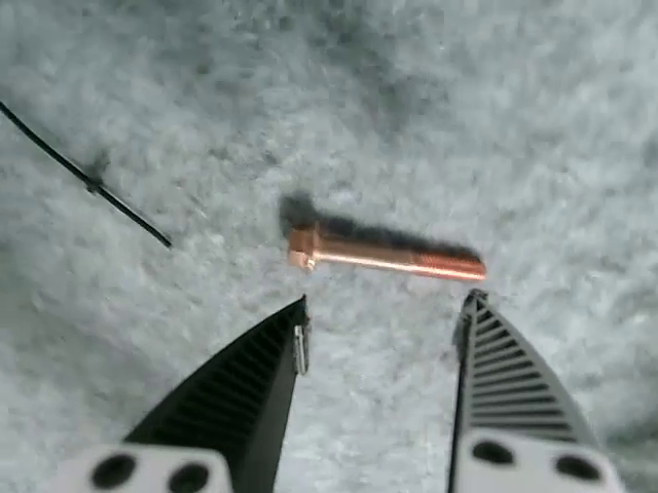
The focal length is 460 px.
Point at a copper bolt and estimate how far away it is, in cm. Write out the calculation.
Pixel: (385, 258)
Opposite edges: (289, 246), (468, 258)
Size in the image = sqrt((468 - 289)^2 + (258 - 246)^2) = 179 px
Real size ≈ 6.6 cm
Depth = focal length * real size / size in the image = 460 * 6.6 / 179 = 17.0 cm
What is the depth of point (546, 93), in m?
0.146
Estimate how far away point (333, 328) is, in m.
0.185
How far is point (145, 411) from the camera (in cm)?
20.8
